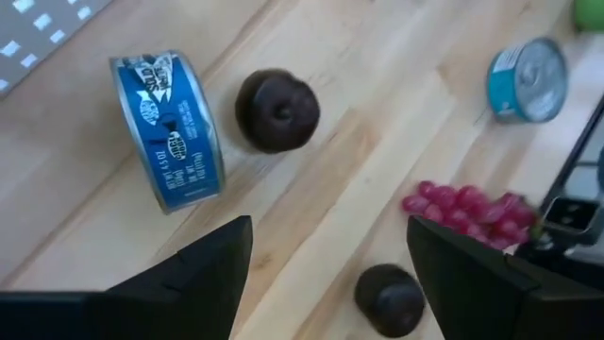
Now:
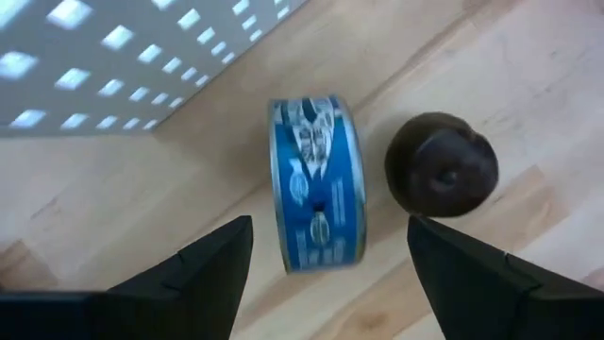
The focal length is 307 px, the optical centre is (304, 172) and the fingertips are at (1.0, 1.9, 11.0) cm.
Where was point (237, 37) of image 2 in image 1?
[65, 14]
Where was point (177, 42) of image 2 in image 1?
out of view
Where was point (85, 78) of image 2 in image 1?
out of view
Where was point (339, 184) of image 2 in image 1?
[185, 106]
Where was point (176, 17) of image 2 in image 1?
out of view
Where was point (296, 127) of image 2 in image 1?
[138, 68]
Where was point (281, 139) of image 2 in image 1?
[126, 78]
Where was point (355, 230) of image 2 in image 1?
[209, 148]
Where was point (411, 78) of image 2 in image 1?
[244, 48]
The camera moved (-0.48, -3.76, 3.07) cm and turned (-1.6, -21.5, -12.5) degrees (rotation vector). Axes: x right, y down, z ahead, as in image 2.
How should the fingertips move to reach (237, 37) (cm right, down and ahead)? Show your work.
In image 1: (65, 14)
Lens distortion: small
Without the rotation = (65, 14) rotated by (1.6, 21.5, 12.5) degrees = (243, 0)
Shift in y = 0 - 37 = -37 px
Pixels from centre = 0 - 172 = -172 px
Depth = (focal length · move down - pixels from centre · move ahead) / shift = (307 · (-3.76) - (-172) · 3.07) / (-37) = (-1154.32 - (-528.04)) / (-37) = -626.28 / (-37) = 16.9 cm
Right of the camera = (x - centre x) · depth / focal length = (237 - 304) · 16.9 / 307 = -3.7 cm
Down from the camera = (y - centre y) · depth / focal length = (37 - 172) · 16.9 / 307 = -7.4 cm
From the fingertips = (right, down, depth) - fingertips = (-3.7, -7.4, 16.9) - (1.0, 1.9, 11.0) = (-4.7, -9.3, 5.9) cm
Is that point where the fingertips would close? no
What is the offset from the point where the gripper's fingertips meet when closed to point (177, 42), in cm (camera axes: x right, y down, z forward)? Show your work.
In image 1: out of view, so can't triangulate
Estimated depth ≈ 12.2 cm
Right of the camera = (x - centre x) · depth / focal length = (177 - 304) · 12.2 / 307 = -5.0 cm
Down from the camera = (y - centre y) · depth / focal length = (42 - 172) · 12.2 / 307 = -5.2 cm
From the fingertips = (right, down, depth) - fingertips = (-5.0, -5.2, 12.2) - (1.0, 1.9, 11.0) = (-6.0, -7.1, 1.2) cm
Is that point where the fingertips would close? no
